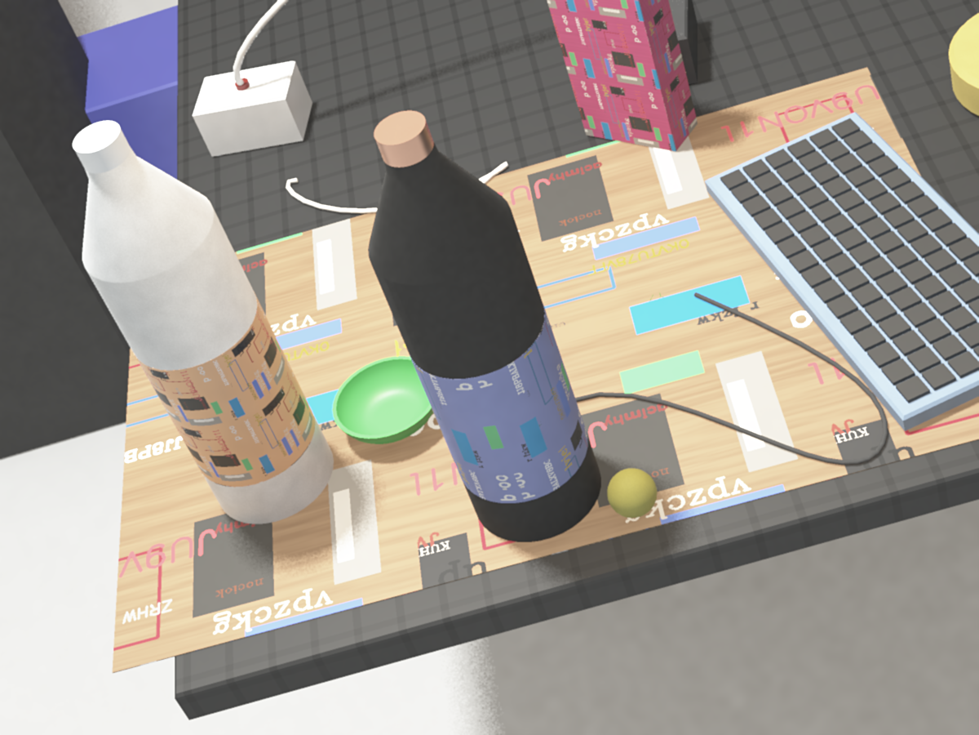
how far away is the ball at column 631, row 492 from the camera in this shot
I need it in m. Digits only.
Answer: 1.13
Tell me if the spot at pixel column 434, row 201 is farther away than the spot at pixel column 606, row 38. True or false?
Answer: False
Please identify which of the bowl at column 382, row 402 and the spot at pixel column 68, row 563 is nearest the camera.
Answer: bowl at column 382, row 402
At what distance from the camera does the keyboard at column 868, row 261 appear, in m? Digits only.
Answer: 1.24
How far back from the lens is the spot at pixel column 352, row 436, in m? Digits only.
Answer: 1.25
